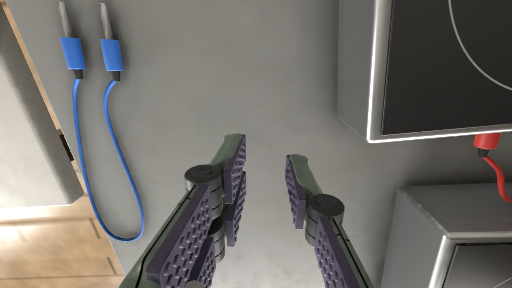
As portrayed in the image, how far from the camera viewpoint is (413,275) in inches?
9.46

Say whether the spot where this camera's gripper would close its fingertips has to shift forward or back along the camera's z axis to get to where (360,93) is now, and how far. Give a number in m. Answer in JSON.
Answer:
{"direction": "forward", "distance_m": 0.036}

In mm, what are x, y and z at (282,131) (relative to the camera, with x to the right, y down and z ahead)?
(29, -14, 246)

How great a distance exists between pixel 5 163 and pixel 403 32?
0.43 m

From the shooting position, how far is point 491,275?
199mm

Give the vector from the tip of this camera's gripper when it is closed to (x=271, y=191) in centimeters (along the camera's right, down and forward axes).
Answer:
(1.4, 3.7, 14.4)

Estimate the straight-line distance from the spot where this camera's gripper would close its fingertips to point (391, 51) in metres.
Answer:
0.11

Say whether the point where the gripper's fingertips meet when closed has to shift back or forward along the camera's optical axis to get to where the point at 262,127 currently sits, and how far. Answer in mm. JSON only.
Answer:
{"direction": "forward", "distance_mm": 115}

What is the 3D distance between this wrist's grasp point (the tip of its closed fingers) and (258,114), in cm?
12.2

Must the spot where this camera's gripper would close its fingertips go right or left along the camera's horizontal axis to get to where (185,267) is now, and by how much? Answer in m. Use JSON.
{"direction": "left", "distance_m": 0.026}

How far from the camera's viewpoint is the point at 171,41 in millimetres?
218

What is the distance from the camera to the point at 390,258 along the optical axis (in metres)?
0.29

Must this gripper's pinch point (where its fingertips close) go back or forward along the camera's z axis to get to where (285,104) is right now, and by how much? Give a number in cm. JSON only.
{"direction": "forward", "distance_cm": 10.5}

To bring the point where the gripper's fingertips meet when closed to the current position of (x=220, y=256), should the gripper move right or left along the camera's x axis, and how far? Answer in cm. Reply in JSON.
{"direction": "left", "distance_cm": 2.2}

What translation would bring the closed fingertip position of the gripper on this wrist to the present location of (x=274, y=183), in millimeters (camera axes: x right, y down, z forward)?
(17, 27, 140)

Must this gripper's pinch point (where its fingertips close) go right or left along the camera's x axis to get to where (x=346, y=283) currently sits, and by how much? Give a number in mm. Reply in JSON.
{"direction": "right", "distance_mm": 20}

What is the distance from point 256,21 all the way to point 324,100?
0.10 meters

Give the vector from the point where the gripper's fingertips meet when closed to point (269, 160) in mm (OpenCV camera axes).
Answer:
(10, -2, 129)

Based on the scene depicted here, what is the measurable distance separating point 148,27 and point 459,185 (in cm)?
37.1

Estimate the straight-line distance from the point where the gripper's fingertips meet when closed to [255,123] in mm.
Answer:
122
